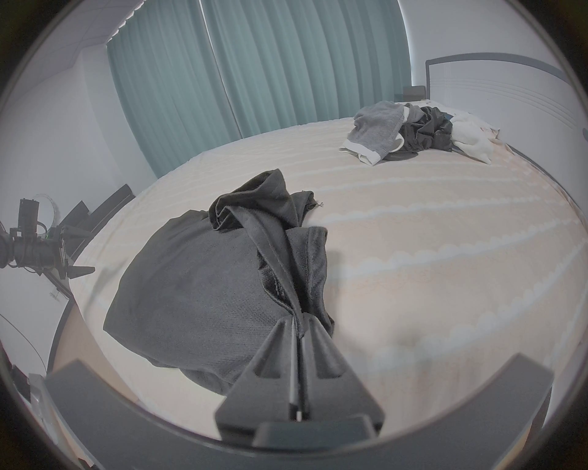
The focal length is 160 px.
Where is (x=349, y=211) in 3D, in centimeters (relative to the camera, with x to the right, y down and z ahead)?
(7.1, -3.0, 19.4)

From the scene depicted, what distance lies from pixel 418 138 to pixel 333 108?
1272 mm

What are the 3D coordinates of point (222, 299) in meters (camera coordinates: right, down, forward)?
(-0.058, 0.052, 0.118)

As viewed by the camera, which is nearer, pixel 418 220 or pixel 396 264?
pixel 396 264

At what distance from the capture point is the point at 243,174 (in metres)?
0.40

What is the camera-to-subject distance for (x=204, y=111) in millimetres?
1276

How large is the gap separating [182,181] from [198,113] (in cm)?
142.6

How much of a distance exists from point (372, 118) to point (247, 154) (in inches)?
18.43

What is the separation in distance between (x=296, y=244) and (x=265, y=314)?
0.06 meters

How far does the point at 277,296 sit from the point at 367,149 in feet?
1.10

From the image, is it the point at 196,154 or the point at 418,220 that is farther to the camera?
the point at 196,154

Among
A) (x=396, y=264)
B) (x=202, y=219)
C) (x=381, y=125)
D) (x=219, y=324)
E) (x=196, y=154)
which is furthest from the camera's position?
(x=196, y=154)

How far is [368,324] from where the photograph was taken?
9.7cm

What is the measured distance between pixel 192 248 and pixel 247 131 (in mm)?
1699

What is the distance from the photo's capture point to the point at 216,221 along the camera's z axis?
0.17 metres

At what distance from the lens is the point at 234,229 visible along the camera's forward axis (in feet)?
0.56

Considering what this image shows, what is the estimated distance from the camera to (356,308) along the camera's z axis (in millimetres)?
109

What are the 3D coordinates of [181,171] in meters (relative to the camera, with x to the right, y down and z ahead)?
(-0.689, -0.392, 0.808)

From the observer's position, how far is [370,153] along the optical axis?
0.932 feet

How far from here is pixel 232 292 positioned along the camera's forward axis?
0.393ft

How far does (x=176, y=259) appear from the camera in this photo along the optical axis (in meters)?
0.16

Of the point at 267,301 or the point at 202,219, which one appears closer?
the point at 267,301

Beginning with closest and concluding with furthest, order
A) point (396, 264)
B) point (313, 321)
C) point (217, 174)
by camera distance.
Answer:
point (313, 321) → point (396, 264) → point (217, 174)
